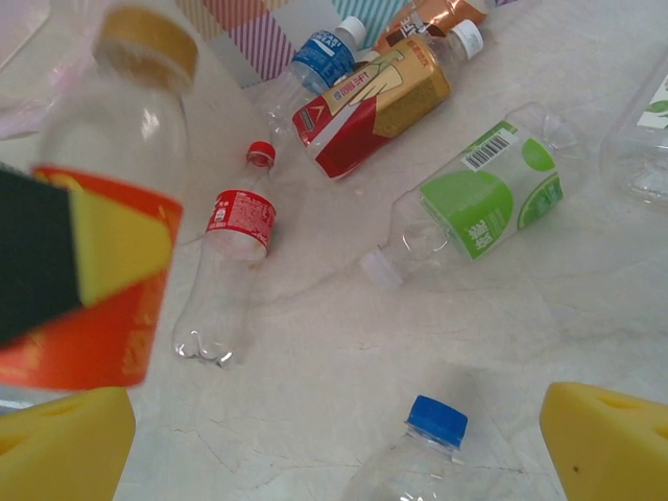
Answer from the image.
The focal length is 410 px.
**Question:** What's the distance between the point at (407, 277) and the point at (169, 462), in millimetres? Roughly is fine. Say it as you would aloud.
**Answer:** two hundred sixty-one millimetres

**Question:** Depth reading at the point at (311, 170), in millimetres? Roughly is fine. Say it as you would aloud.
**Answer:** four hundred forty-nine millimetres

**Question:** Less than 110 millimetres from the camera: is that where the blue-capped bottle near (437, 421) is? (yes/no)
**Answer:** no

**Question:** what is distance of the point at (648, 415) to the camera
I need it in millimetres. Roughly is fine. Say it as you would aloud.
**Answer:** seventy-two millimetres

